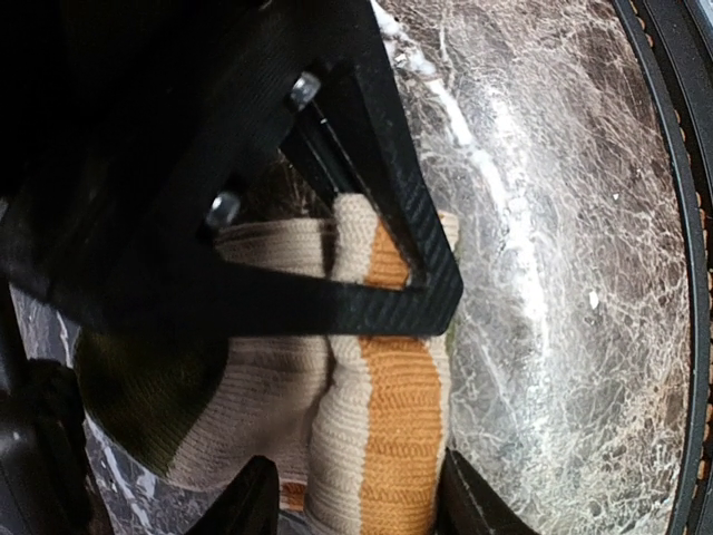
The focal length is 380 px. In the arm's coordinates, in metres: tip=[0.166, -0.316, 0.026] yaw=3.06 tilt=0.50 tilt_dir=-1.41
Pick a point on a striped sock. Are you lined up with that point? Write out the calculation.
Striped sock: at (379, 446)
Where the gripper would land: (355, 468)
Gap right in the picture ≈ 0.007 m
Gap up in the picture ≈ 0.014 m
Picture right, in the arm's axes = (cos(yaw), sin(yaw)) = (cos(3.06), sin(3.06)) = (-0.997, 0.082)
Picture up, in the arm's axes = (-sin(yaw), cos(yaw)) = (-0.082, -0.997)
Move = gap right × picture right + gap up × picture up = 0.007 × (-0.997, 0.082) + 0.014 × (-0.082, -0.997) = (-0.008, -0.013) m
New position = tip + move = (0.166, -0.316) + (-0.008, -0.013) = (0.158, -0.329) m
Distance to move = √((-0.008)² + (-0.013)²) = 0.015 m
Lined up (within 0.02 m)? 0.015 < 0.02, so yes
